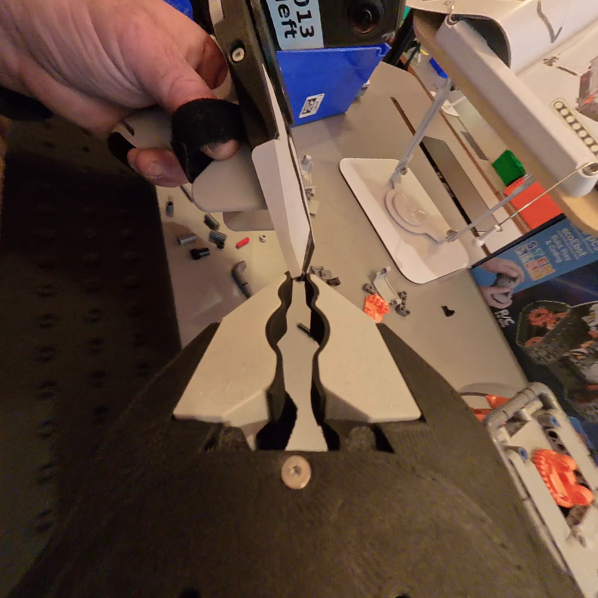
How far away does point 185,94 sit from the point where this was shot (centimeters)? I'd estimate 11.7 cm.
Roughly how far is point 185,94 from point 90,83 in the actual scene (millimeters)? 50 mm
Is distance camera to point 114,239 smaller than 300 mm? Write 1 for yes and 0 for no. 1
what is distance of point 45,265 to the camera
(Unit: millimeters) 171 mm, roughly.
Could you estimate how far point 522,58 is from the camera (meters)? Around 0.222 m.
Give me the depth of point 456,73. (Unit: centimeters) Its depth is about 25.7 cm.
